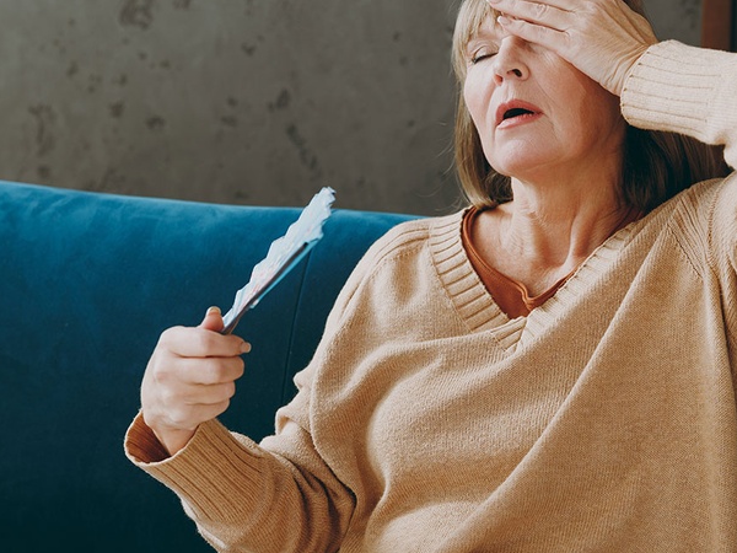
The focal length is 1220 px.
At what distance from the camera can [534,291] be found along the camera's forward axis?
4.61 feet

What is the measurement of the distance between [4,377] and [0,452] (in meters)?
0.11

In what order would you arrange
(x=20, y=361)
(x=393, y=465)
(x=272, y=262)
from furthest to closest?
(x=20, y=361) > (x=393, y=465) > (x=272, y=262)

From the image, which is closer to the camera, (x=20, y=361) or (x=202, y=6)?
(x=20, y=361)

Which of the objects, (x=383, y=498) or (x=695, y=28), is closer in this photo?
(x=383, y=498)

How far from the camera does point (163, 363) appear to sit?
1.20 metres

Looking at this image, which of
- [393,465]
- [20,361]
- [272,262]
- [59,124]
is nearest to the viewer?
[272,262]

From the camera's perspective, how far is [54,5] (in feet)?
8.28

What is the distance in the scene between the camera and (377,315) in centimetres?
144

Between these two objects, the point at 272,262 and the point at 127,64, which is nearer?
the point at 272,262

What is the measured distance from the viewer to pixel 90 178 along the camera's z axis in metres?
2.59

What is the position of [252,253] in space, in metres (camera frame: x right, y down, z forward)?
(-0.17, -0.03, 1.76)

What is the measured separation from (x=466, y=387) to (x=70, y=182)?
59.6 inches

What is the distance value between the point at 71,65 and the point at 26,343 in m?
0.88

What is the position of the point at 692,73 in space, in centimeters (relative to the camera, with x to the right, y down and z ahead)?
(32, -20, 119)

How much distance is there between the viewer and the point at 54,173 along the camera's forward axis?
2608mm

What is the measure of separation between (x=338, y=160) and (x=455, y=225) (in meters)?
0.98

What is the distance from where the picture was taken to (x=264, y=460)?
136 centimetres

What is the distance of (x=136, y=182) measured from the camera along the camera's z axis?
101 inches

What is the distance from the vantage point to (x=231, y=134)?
2.49m

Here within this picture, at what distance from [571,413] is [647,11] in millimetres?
1179

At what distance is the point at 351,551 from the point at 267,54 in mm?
1274

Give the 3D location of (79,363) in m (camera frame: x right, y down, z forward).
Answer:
(-0.43, 0.13, 1.81)
